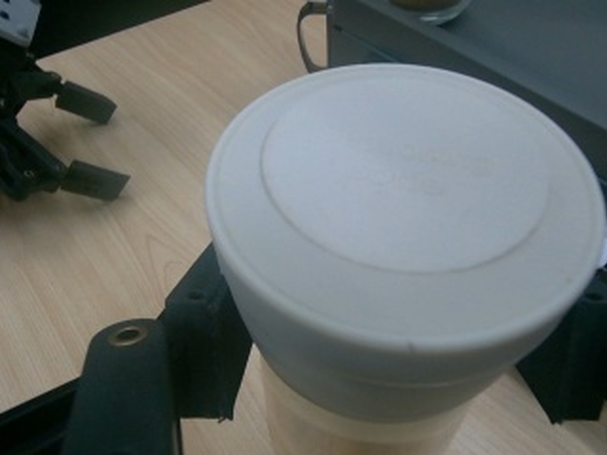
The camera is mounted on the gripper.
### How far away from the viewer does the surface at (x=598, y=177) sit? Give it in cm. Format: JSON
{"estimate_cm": 14.3}

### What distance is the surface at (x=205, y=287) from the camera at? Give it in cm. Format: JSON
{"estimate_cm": 7.4}

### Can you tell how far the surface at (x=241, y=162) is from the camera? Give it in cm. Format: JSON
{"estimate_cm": 6.1}

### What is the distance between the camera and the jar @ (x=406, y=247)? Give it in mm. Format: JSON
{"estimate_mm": 51}

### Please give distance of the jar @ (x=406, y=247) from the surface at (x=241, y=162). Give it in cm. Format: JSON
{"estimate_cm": 2.7}

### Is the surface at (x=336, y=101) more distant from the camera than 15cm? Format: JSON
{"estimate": false}

